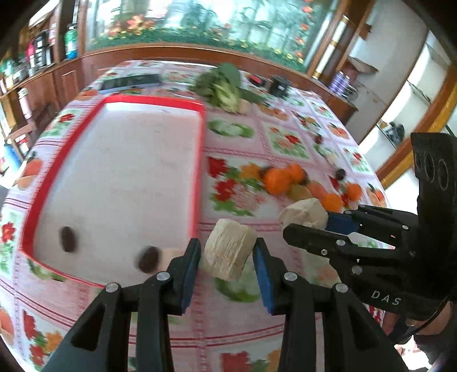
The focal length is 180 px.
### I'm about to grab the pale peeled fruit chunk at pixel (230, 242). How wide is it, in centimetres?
approximately 2.7 cm

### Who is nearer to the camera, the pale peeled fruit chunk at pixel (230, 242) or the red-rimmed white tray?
the pale peeled fruit chunk

